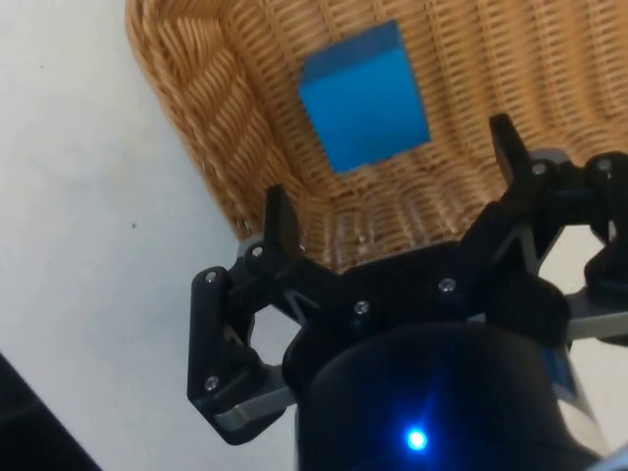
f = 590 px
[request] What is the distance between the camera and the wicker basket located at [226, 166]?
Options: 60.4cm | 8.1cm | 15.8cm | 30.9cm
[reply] 30.9cm
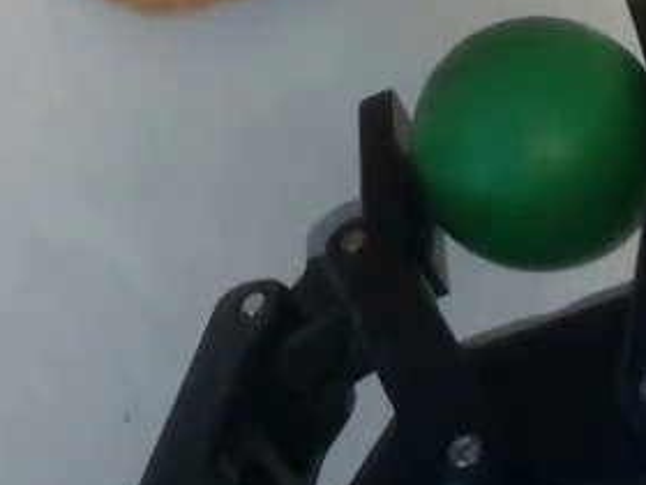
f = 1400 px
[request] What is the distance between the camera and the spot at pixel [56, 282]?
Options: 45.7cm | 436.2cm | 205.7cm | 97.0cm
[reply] 45.7cm
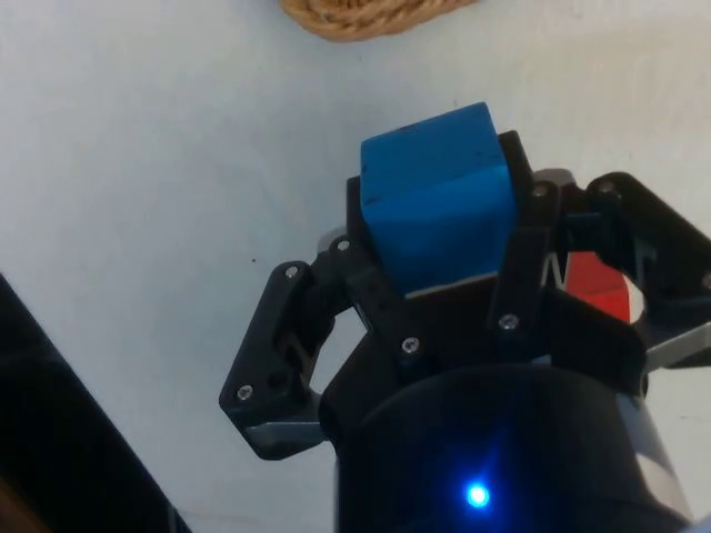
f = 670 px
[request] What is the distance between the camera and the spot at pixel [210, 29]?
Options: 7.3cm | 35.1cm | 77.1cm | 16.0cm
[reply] 35.1cm
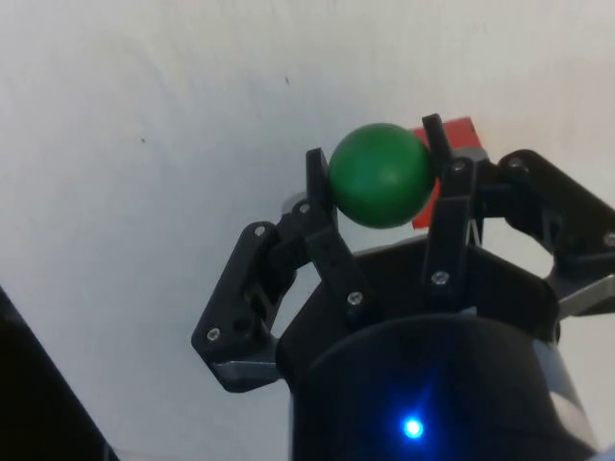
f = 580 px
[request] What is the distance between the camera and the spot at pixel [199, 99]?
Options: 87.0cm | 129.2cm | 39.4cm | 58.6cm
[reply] 39.4cm
